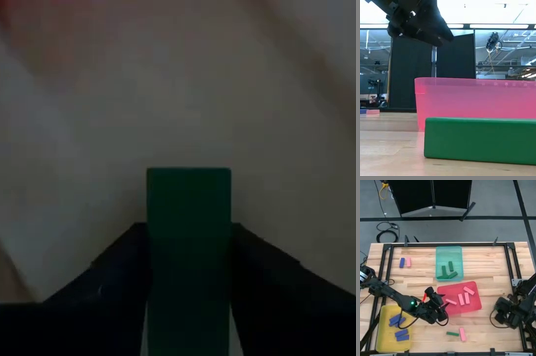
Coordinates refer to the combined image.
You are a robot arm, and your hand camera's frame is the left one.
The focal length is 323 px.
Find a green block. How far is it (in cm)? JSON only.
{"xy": [189, 251], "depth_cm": 9.0}
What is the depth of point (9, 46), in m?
0.123
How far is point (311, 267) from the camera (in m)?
0.117
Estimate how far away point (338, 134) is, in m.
0.119
